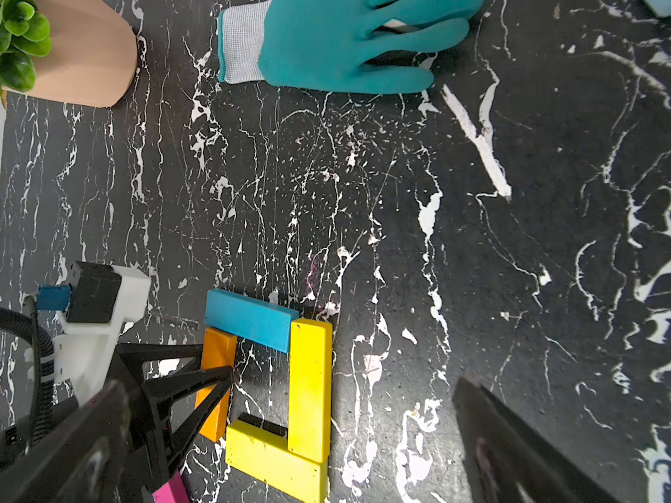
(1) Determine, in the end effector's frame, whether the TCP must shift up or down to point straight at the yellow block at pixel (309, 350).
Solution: Down.
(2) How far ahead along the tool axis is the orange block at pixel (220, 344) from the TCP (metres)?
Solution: 0.153 metres.
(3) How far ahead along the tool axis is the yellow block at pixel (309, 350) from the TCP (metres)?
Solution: 0.120 metres.
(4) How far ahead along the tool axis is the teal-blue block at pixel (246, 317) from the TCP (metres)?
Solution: 0.156 metres.
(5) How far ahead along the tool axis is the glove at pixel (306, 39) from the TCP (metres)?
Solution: 0.231 metres.
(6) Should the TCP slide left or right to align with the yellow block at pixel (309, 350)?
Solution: Right.
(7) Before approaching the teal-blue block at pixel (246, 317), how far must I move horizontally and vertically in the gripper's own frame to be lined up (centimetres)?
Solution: Left 4.3 centimetres, down 11.9 centimetres.
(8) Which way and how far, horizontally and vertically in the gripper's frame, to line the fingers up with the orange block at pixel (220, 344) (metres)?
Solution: Left 0.068 metres, down 0.146 metres.
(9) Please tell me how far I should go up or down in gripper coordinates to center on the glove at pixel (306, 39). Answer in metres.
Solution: Up 0.081 metres.
